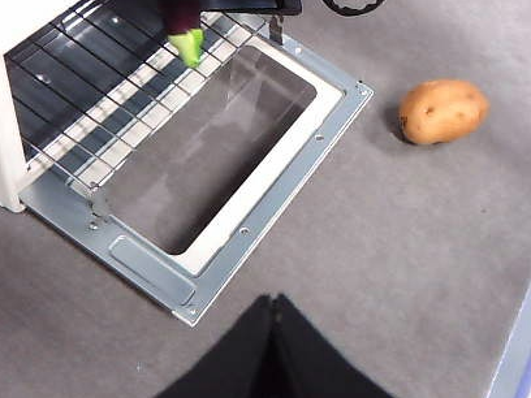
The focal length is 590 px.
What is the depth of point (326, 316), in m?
0.50
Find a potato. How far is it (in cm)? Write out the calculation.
Pixel: (439, 111)
Endpoints: (400, 116), (488, 104)
Apparent size = sqrt((488 - 400)^2 + (116 - 104)^2) = 89 px
True size ≈ 8.9 cm
Depth = focal length * true size / apparent size = 590 * 8.9 / 89 = 59.0 cm
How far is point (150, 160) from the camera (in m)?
0.53
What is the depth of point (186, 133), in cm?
55.0
